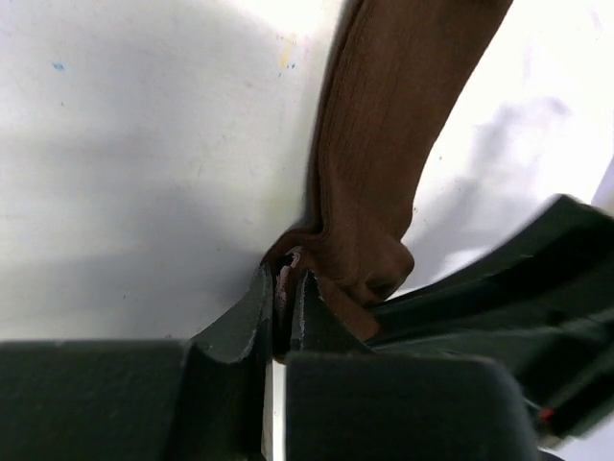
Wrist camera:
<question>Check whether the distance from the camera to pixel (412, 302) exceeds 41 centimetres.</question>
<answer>No.</answer>
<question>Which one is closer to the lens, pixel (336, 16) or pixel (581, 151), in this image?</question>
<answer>Pixel (336, 16).</answer>
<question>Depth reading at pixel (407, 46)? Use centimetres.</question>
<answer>15.4 centimetres.</answer>
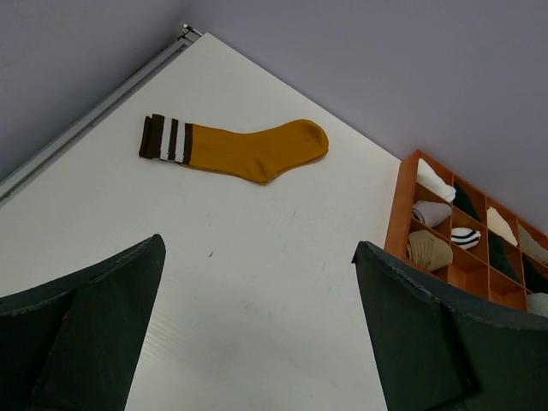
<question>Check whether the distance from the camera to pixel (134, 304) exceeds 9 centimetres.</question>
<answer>Yes.</answer>
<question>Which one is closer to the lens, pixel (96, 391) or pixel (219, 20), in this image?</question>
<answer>Pixel (96, 391).</answer>
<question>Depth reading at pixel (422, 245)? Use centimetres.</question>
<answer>51.3 centimetres.</answer>
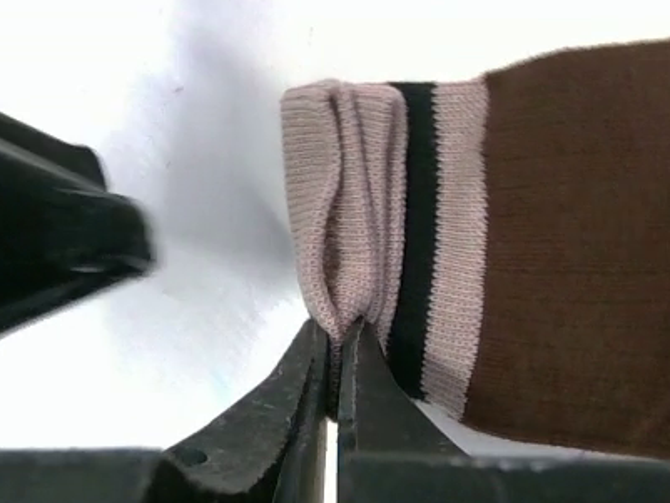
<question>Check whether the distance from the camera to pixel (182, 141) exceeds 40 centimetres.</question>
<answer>No.</answer>
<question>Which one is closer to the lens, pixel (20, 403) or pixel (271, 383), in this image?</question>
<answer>Pixel (271, 383).</answer>
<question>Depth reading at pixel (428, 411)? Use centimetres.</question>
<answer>14.4 centimetres.</answer>
